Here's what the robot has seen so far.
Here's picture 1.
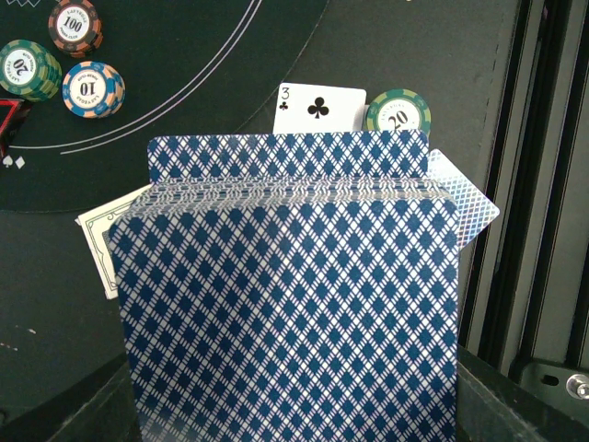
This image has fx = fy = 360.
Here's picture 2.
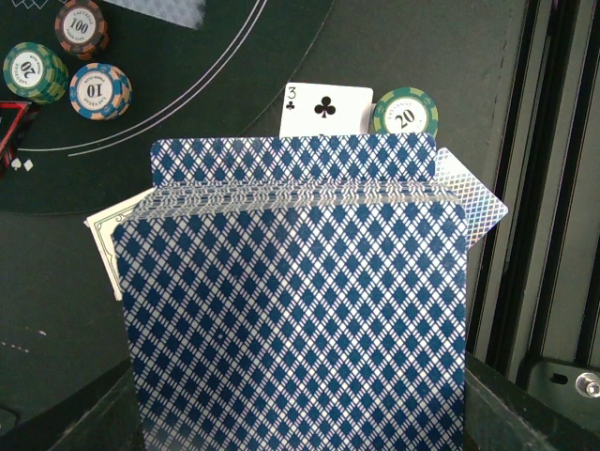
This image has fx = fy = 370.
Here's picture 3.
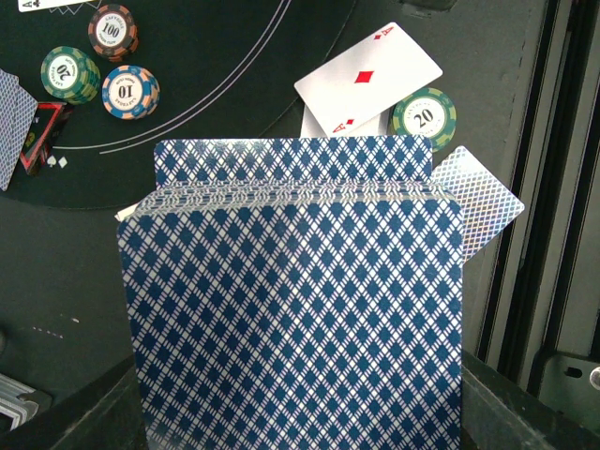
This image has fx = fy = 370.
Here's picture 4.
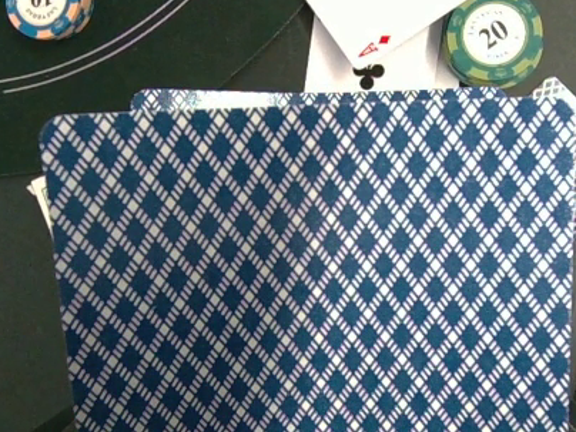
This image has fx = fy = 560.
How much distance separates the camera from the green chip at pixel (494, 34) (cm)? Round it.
approx. 23 centimeters
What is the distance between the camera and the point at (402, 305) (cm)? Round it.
approx. 7 centimeters
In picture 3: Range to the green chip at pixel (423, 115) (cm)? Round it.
approx. 24 centimeters
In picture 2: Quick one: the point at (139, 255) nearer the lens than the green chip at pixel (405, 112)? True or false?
true
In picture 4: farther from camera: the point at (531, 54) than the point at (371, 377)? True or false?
true
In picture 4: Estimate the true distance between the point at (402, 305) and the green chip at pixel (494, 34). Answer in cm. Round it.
approx. 20 centimeters
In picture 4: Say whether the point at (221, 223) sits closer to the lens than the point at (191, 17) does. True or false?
true
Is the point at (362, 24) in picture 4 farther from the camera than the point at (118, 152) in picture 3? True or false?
false
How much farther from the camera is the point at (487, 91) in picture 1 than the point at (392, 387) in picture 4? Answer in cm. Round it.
17 centimeters
